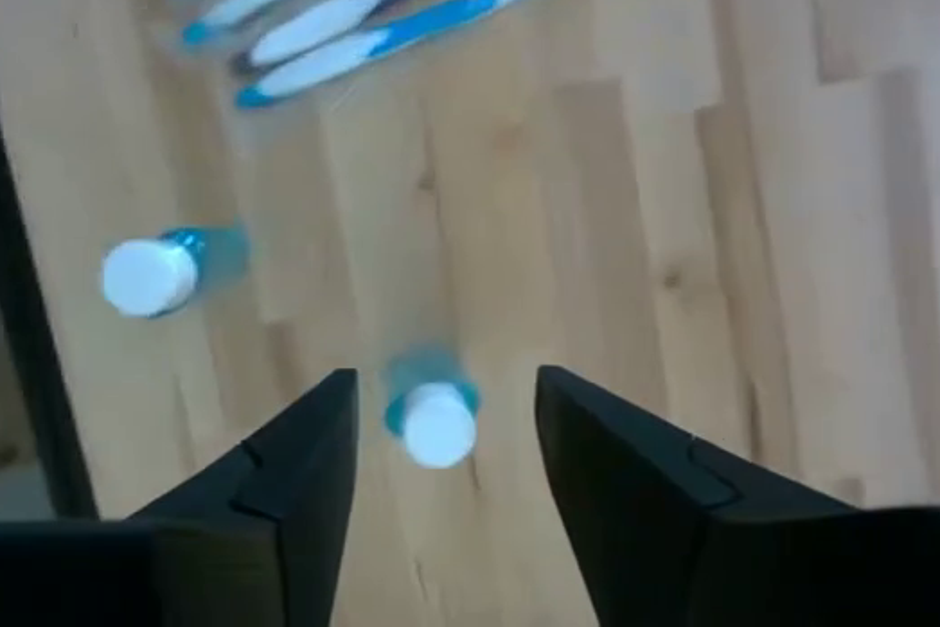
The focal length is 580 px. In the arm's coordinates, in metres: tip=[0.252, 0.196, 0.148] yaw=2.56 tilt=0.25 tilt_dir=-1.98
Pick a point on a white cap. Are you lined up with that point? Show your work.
White cap: pixel (437, 421)
Going straight down, the gripper lands at: (442, 300)
Gap right in the image ≈ -0.002 m
Gap up in the image ≈ -0.028 m
Image right, in the arm's axes = (cos(yaw), sin(yaw)) = (cos(2.56), sin(2.56)) = (-0.836, 0.549)
Image up, in the arm's axes = (-sin(yaw), cos(yaw)) = (-0.549, -0.836)
Move = gap right * image right + gap up * image up = -0.002 * (-0.836, 0.549) + (-0.028) * (-0.549, -0.836) = (0.017, 0.022) m
Target = tip + move = (0.252, 0.196) + (0.017, 0.022) = (0.269, 0.218) m
Length of the move = sqrt(0.017^2 + 0.022^2) = 0.028 m
Lined up (within 0.02 m)? 0.028 >= 0.02, so no
